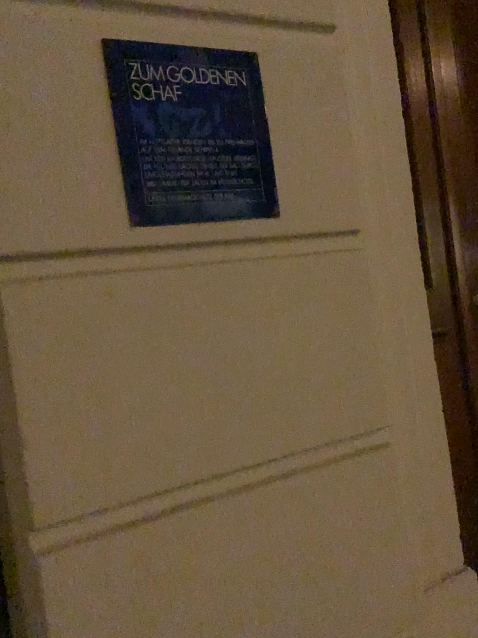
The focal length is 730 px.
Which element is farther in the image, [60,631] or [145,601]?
[145,601]

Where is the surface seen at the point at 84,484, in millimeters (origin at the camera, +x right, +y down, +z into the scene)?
(-220, 235, 1045)

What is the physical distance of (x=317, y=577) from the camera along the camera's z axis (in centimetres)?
124

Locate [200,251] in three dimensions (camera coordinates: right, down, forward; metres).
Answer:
(-0.06, -0.11, 1.17)

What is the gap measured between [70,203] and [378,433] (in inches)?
27.3

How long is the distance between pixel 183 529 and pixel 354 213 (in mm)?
648

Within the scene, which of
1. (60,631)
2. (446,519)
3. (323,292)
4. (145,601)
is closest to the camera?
(60,631)

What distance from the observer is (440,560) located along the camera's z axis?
1504mm

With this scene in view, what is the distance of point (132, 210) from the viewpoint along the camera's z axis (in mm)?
1107

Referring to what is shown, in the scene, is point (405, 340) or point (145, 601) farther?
point (405, 340)

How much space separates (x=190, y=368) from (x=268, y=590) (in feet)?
1.28

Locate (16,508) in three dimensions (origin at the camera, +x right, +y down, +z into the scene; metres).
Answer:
(-0.32, 0.27, 1.05)

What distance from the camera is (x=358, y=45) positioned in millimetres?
1403

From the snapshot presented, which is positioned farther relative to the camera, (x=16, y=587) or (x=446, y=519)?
(x=446, y=519)

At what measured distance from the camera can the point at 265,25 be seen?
4.13 feet

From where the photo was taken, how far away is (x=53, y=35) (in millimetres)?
1056

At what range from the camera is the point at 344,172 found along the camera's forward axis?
4.42ft

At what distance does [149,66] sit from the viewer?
1130 millimetres

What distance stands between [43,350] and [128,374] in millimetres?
132

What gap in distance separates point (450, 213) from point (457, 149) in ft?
0.75

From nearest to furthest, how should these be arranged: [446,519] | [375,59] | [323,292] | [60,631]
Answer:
[60,631]
[323,292]
[375,59]
[446,519]

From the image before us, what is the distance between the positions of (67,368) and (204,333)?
0.75 feet

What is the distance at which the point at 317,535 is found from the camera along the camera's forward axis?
49.1 inches
